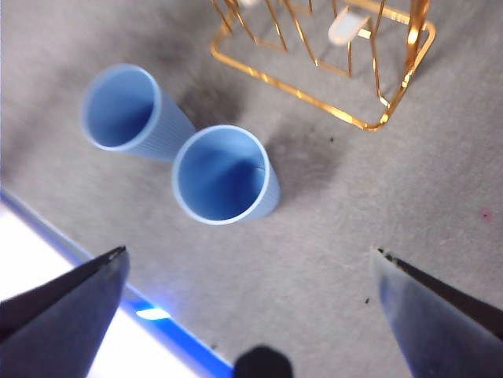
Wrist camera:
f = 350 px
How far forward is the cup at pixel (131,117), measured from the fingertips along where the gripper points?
10.8 in.

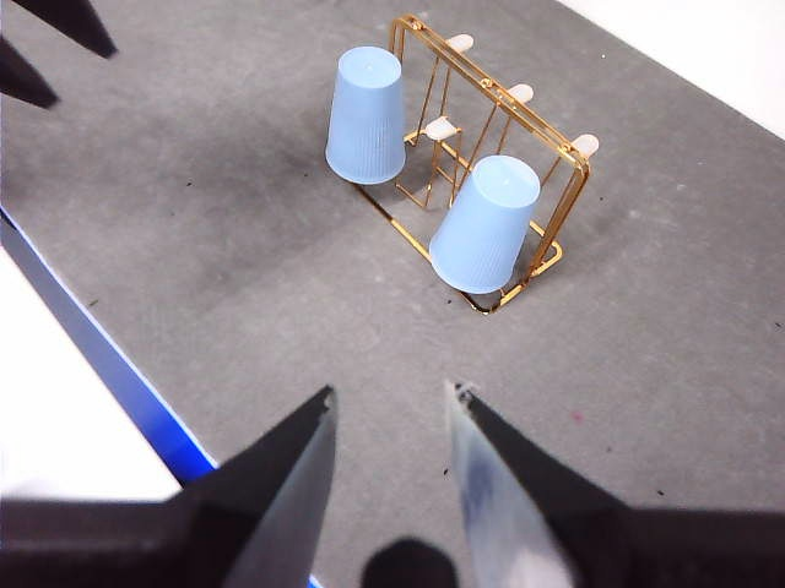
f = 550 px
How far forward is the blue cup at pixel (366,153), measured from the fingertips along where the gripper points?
16.0 in.

